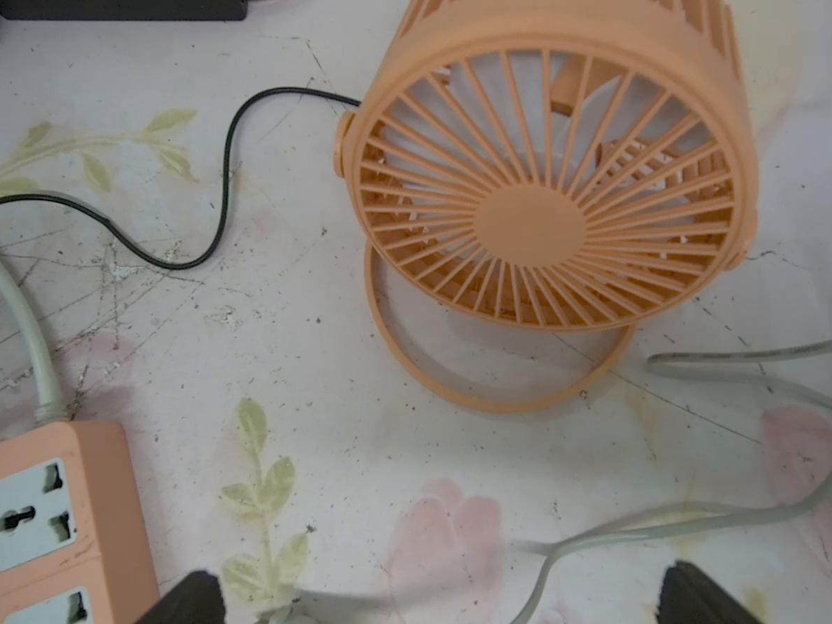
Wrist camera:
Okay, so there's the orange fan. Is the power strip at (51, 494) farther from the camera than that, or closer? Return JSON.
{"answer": "farther"}
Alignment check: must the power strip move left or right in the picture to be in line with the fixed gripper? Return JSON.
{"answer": "right"}
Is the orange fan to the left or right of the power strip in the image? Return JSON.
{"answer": "right"}
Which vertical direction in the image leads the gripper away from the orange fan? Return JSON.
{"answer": "down"}
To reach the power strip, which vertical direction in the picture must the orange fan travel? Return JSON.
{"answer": "down"}
